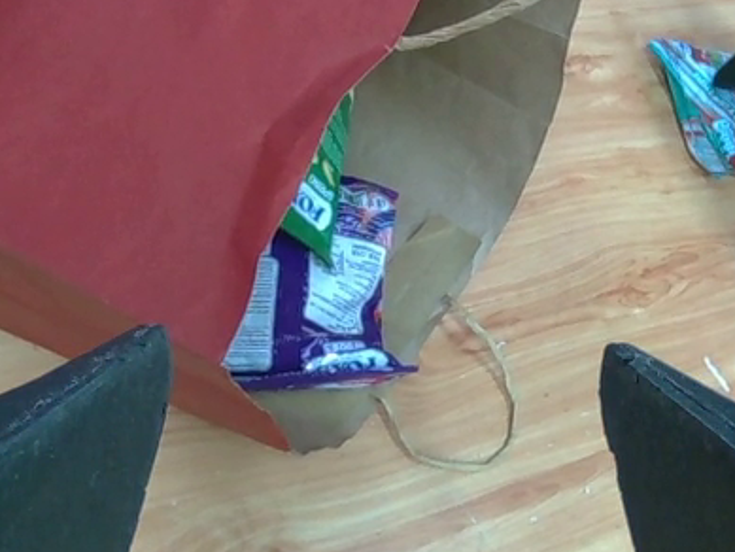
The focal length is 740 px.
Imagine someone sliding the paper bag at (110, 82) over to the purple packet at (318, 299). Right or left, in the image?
right

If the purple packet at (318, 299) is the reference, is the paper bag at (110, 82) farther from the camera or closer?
closer

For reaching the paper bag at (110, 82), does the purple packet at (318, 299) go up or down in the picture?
up

